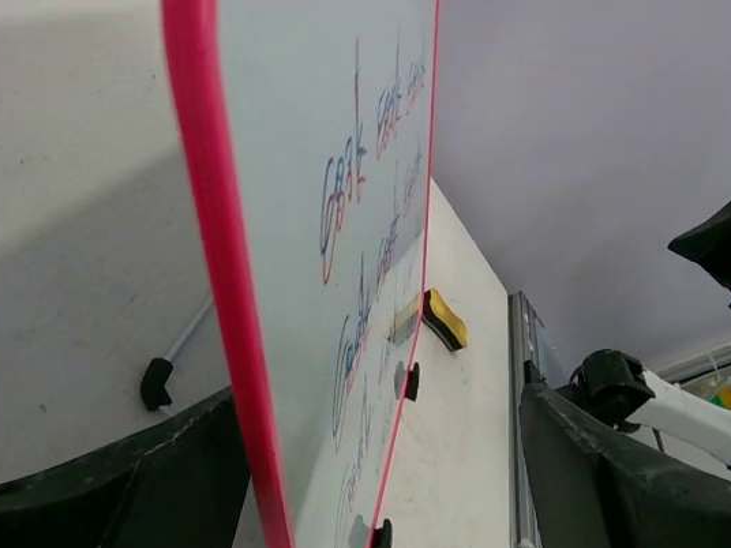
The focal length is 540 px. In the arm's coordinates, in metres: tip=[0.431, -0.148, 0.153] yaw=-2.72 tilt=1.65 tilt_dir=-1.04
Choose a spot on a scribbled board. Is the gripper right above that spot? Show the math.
Scribbled board: pixel (303, 96)
Where the gripper would land: (323, 423)
Offset right in the image ≈ -0.069 m
Offset up in the image ≈ 0.019 m
Image right, in the arm's axes = (cos(yaw), sin(yaw)) = (cos(-2.72), sin(-2.72)) = (-0.912, -0.409)
Image up, in the arm's axes = (-sin(yaw), cos(yaw)) = (0.409, -0.912)
Move = offset right × image right + offset up × image up = -0.069 × (-0.912, -0.409) + 0.019 × (0.409, -0.912) = (0.071, 0.011) m
Goal = tip + move = (0.431, -0.148) + (0.071, 0.011) = (0.502, -0.137) m
Distance to move = √(0.071² + 0.011²) = 0.072 m
Lined up (within 0.02 m)? 0.072 ≥ 0.02, so no
